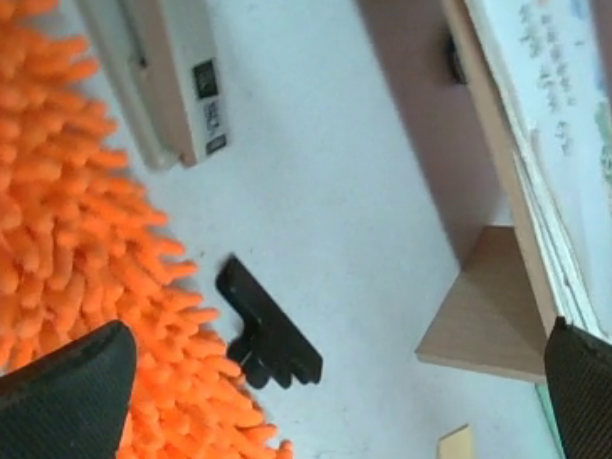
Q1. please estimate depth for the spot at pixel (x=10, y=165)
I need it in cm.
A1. 23.1 centimetres.

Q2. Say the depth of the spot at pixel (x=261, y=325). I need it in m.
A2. 0.359 metres.

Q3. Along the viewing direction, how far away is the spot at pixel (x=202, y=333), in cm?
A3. 30.4 centimetres.

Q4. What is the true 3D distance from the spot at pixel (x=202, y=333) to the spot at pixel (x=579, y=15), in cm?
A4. 24.6 centimetres.

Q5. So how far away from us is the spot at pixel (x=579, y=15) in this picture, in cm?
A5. 33.3 centimetres.

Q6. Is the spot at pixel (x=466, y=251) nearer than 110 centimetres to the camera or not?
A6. Yes.

